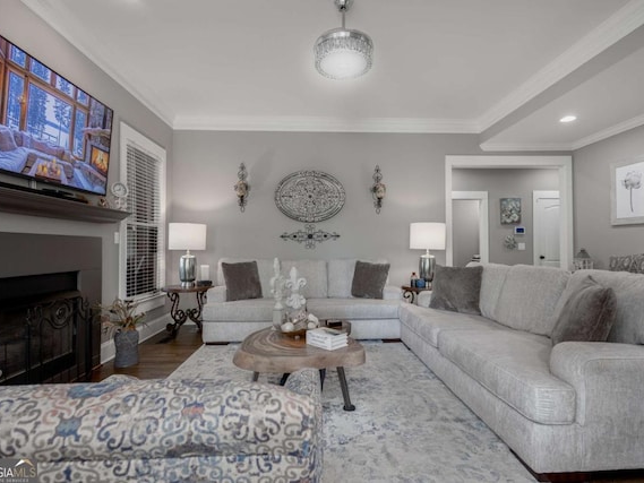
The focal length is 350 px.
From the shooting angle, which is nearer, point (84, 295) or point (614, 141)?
point (84, 295)

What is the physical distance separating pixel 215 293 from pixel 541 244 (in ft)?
18.3

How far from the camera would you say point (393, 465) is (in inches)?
66.6

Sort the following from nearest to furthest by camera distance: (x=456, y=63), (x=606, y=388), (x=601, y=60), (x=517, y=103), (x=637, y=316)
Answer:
(x=606, y=388) < (x=637, y=316) < (x=601, y=60) < (x=456, y=63) < (x=517, y=103)

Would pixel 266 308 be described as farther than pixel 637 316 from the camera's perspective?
Yes

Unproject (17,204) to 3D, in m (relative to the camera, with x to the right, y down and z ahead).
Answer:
(-1.81, -0.22, 2.10)

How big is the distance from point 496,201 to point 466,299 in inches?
145

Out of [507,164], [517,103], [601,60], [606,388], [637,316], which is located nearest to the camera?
[606,388]

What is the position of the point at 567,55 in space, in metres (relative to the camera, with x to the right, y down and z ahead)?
(2.13, -1.61, 2.99)

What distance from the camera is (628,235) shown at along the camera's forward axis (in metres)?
3.99

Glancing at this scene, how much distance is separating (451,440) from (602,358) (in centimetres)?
87

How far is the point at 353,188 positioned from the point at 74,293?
10.8 feet

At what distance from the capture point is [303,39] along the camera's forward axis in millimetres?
2852

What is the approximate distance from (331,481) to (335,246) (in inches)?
130

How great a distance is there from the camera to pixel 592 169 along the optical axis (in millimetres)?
4472

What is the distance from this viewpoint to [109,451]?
63cm

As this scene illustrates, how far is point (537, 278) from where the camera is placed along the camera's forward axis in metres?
2.66

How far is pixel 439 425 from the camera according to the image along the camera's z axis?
2.05 meters

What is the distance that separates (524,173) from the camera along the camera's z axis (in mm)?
6208

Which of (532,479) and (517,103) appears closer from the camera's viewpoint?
(532,479)

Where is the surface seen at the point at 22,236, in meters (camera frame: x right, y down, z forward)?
(-1.91, -0.03, 2.25)

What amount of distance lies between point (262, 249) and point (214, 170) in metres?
1.23

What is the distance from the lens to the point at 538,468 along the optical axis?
1549mm
